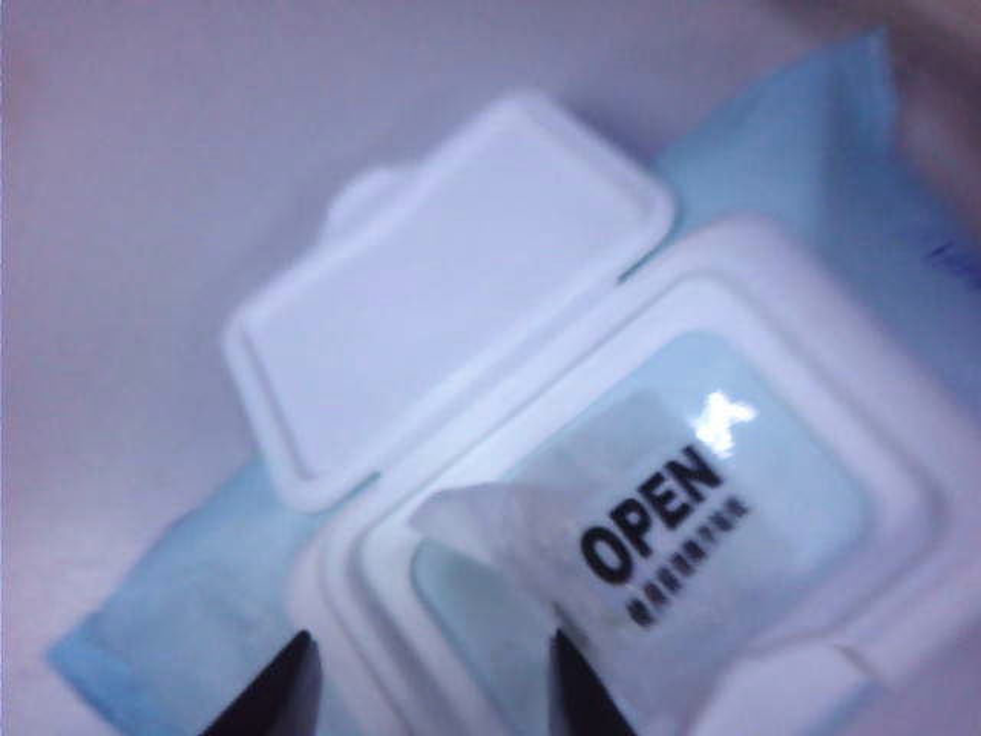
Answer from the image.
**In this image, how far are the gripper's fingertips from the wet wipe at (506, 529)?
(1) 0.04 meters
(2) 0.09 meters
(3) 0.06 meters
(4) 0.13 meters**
(1) 0.04 meters

